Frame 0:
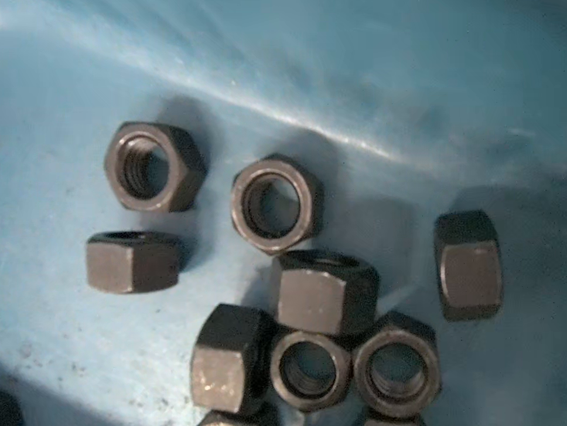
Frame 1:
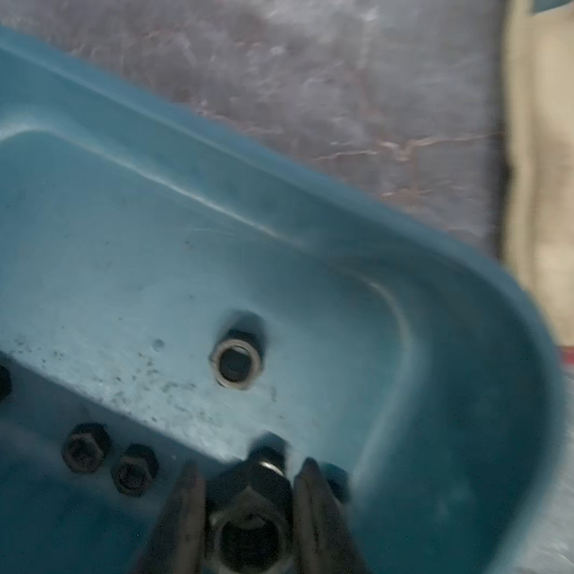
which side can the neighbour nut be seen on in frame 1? left
